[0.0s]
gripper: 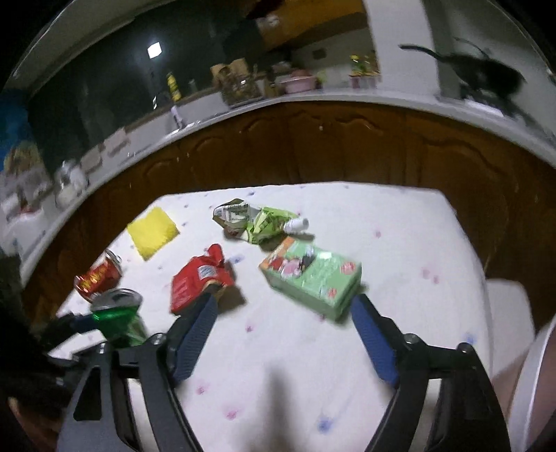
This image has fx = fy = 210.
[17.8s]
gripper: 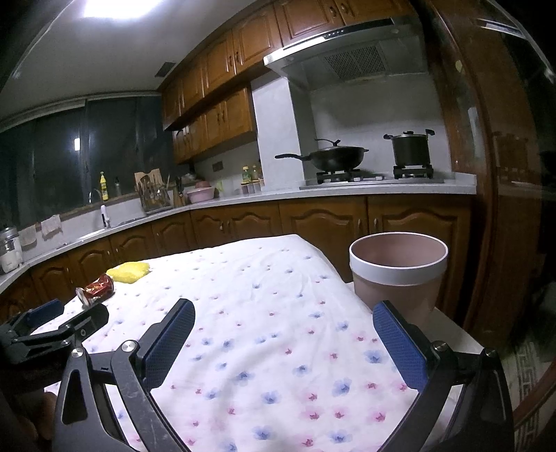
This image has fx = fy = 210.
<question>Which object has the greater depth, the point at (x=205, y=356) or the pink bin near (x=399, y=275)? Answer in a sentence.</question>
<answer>The pink bin near (x=399, y=275) is further away.</answer>
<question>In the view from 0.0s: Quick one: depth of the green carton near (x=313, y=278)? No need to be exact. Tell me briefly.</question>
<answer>Close to 18 centimeters.</answer>
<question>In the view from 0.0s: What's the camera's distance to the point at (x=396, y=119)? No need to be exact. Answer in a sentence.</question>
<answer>Its depth is about 58 centimeters.</answer>
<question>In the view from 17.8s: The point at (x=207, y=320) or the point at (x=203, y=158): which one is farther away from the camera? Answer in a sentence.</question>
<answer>The point at (x=203, y=158) is the more distant one.</answer>
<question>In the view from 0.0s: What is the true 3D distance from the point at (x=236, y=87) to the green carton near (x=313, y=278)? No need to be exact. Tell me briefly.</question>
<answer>~167 centimeters</answer>
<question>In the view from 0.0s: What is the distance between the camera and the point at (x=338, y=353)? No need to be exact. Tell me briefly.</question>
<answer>Somewhere near 15 centimeters.</answer>
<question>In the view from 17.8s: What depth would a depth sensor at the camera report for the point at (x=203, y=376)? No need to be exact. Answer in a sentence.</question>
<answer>It's about 17 centimeters away.</answer>
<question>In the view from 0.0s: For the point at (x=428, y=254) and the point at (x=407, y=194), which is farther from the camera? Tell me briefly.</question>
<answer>The point at (x=407, y=194), I'd say.</answer>
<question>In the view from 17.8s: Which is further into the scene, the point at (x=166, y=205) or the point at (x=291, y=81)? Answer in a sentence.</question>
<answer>The farther one is the point at (x=166, y=205).</answer>
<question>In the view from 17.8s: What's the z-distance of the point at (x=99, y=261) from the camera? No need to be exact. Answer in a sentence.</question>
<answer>The camera is 103 centimeters from the point at (x=99, y=261).</answer>
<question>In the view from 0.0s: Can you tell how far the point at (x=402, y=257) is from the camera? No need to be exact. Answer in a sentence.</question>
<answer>I'd say 20 centimeters.</answer>
